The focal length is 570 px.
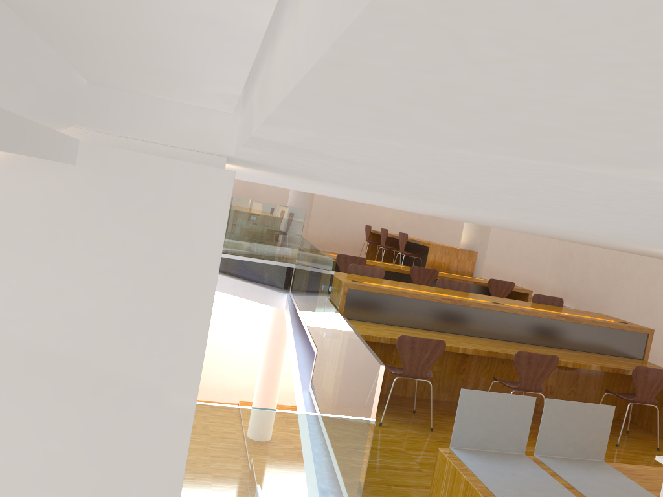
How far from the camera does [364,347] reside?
3.26 m

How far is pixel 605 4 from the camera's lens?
7.3 inches

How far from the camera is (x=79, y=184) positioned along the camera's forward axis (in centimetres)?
118

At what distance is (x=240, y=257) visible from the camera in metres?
7.73

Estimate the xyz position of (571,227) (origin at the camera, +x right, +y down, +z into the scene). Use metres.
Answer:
(0.67, -0.06, 1.60)

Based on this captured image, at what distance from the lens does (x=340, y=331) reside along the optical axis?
404 cm

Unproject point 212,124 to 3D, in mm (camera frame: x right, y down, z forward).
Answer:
(-245, -254, 1177)

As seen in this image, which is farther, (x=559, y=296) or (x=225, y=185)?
(x=559, y=296)

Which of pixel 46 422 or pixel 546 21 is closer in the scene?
pixel 546 21

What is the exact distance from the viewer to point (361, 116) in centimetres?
46

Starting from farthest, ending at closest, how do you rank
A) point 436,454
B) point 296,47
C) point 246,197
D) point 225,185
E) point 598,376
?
point 246,197 > point 598,376 > point 436,454 > point 225,185 > point 296,47

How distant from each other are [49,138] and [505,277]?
35.6 ft

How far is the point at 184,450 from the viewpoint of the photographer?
128cm

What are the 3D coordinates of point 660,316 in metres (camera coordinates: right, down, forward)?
(4.20, 0.86, 7.34)

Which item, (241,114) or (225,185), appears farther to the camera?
(225,185)

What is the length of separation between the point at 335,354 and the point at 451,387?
1.59 meters

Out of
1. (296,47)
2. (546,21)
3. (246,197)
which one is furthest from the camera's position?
(246,197)

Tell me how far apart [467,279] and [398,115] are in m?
7.69

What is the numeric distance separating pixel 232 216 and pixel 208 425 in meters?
5.17

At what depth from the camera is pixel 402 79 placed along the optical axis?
0.32m

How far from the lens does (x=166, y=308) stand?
1.24 metres

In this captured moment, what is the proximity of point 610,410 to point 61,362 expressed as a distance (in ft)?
10.1

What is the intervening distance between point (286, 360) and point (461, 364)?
7151mm
